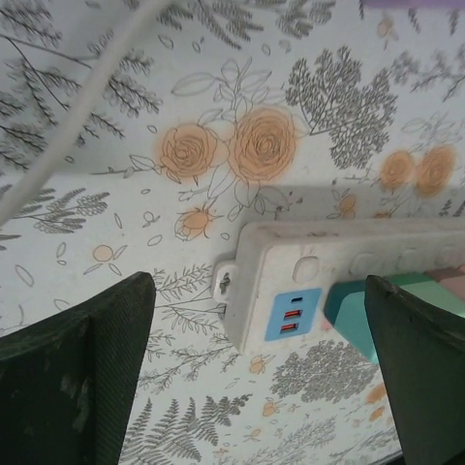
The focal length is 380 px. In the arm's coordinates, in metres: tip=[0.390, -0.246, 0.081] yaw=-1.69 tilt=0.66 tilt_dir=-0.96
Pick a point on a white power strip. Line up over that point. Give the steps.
White power strip: at (283, 257)
Spot straight below the gripper: (196, 221)
Gap right in the image ≈ 0.036 m
Gap up in the image ≈ -0.017 m
Image right, in the arm's axes = (cos(yaw), sin(yaw)) = (cos(-1.69), sin(-1.69)) = (-0.119, -0.993)
Image up, in the arm's axes = (-sin(yaw), cos(yaw)) = (0.993, -0.119)
Move = gap right × image right + gap up × image up = 0.036 × (-0.119, -0.993) + (-0.017) × (0.993, -0.119) = (-0.021, -0.034) m
Goal = tip + move = (0.390, -0.246) + (-0.021, -0.034) = (0.369, -0.280) m
Length of the move = √((-0.021)² + (-0.034)²) = 0.040 m
Lined up before moving (within 0.02 m)? 0.040 ≥ 0.02, so no
